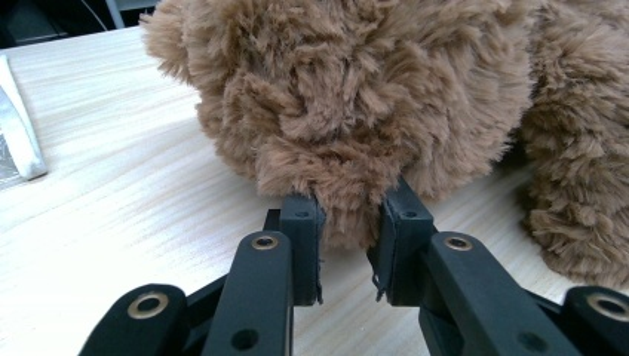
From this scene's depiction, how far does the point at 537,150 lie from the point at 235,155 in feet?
0.405

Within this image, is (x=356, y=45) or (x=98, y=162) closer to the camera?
(x=356, y=45)

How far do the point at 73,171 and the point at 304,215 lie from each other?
0.552 feet

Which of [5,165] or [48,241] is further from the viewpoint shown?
[5,165]

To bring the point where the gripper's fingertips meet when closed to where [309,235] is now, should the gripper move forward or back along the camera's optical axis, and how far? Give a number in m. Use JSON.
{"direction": "back", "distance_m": 0.036}

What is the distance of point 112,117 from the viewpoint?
0.220 m

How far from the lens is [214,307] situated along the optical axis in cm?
6.6

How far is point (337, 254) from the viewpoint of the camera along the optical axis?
0.144 m

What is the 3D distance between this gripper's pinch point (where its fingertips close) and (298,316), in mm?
50

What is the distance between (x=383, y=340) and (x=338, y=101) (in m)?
0.089

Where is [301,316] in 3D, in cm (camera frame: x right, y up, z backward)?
(-0.5, -5.4, -12.5)

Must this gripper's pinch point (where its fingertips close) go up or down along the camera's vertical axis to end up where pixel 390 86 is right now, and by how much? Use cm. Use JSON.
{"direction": "up", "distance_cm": 3.1}

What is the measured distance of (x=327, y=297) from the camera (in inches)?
5.14

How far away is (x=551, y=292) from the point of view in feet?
0.432

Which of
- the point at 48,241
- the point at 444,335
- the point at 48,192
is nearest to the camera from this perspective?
the point at 444,335

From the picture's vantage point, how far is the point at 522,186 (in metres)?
0.177

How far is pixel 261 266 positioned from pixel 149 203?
124 mm

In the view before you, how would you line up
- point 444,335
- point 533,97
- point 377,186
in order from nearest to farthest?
point 444,335 → point 377,186 → point 533,97

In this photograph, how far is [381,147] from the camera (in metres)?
0.088

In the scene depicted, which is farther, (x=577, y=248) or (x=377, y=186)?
(x=577, y=248)

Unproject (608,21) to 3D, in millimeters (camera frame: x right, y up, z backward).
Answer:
(113, 60, -123)

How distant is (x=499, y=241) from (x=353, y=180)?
0.103 metres

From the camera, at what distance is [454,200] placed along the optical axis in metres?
0.167

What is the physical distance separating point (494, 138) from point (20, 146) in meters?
0.228

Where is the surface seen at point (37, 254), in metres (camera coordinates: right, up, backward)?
(-0.122, -0.034, -0.141)

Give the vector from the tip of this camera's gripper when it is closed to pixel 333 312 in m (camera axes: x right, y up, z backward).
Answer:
(-0.002, -0.045, -0.013)

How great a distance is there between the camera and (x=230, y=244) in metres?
0.146
